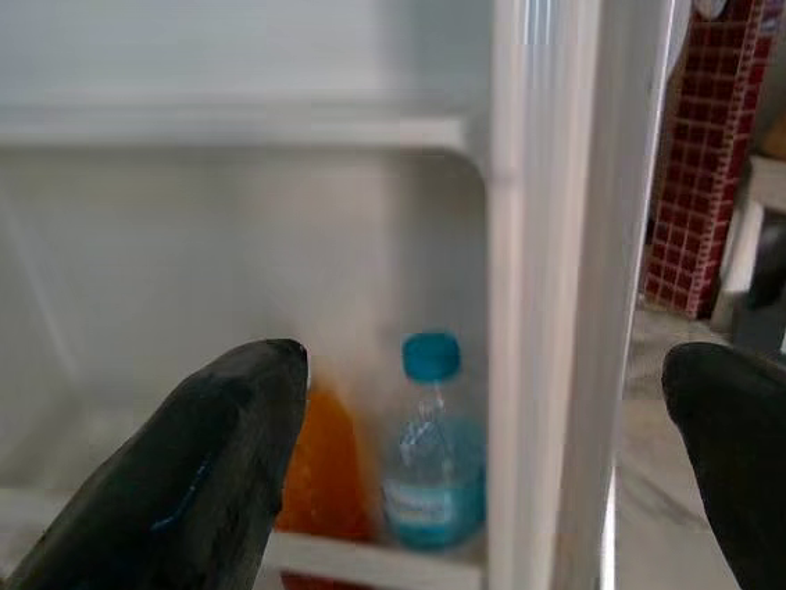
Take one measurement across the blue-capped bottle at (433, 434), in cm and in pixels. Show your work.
Real size ≈ 10.9 cm
Edge pixels: (433, 332), (433, 547)
Size in pixels = 547 - 332 = 215 px
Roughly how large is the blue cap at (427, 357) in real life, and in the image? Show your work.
Real size ≈ 2.6 cm
Edge pixels: (403, 357), (458, 357)
Size in pixels = 458 - 403 = 55 px
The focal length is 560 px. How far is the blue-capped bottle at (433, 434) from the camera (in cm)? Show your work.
Depth = focal length × real size / size in pixels = 560 × 10.9 / 215 = 28.4 cm
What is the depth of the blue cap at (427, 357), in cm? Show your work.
Depth = focal length × real size / size in pixels = 560 × 2.6 / 55 = 26.5 cm
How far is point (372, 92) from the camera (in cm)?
23.2
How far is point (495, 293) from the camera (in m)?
0.200
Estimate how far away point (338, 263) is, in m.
0.288
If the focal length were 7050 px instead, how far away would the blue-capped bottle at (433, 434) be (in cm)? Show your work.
Depth = focal length × real size / size in pixels = 7050 × 10.9 / 215 = 357.4 cm
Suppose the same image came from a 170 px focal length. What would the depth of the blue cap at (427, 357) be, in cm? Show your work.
Depth = focal length × real size / size in pixels = 170 × 2.6 / 55 = 8.0 cm
